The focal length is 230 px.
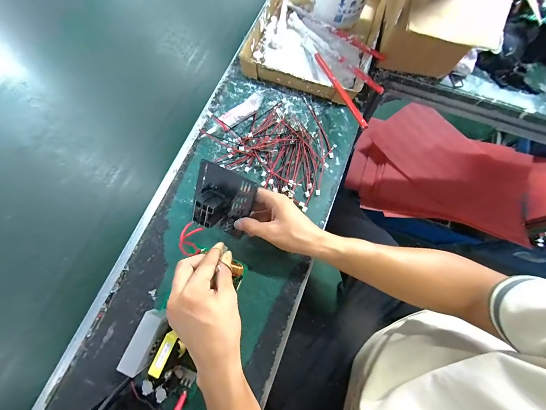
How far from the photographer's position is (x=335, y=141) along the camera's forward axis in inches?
16.83

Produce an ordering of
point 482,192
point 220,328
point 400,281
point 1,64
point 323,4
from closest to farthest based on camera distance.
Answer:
point 220,328, point 400,281, point 323,4, point 482,192, point 1,64

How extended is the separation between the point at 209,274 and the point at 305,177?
0.223m

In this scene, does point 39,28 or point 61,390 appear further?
point 39,28

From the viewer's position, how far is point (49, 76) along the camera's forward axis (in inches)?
48.07

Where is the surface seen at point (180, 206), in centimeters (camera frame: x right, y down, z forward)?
(-15.6, 0.3, 38.8)

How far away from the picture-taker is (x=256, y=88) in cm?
45.9

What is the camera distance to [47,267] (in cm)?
102.9

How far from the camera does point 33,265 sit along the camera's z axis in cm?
101.6

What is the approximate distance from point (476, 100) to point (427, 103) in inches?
3.34

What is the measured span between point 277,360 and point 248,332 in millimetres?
55

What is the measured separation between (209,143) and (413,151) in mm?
830

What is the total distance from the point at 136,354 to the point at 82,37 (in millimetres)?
1655

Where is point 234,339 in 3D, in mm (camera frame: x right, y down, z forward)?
(-41, 147, 251)

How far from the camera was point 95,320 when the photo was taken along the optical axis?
1.126 feet

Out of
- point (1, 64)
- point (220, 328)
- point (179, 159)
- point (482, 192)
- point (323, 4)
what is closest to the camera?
point (220, 328)

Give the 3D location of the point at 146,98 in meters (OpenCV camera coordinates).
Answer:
(-0.856, -0.719, 1.552)

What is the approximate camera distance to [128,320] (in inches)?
13.47

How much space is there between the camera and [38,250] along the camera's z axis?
103.5cm

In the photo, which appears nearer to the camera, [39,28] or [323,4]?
[323,4]

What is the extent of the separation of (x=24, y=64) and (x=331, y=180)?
164.8 centimetres

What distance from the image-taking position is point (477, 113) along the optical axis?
0.481 m
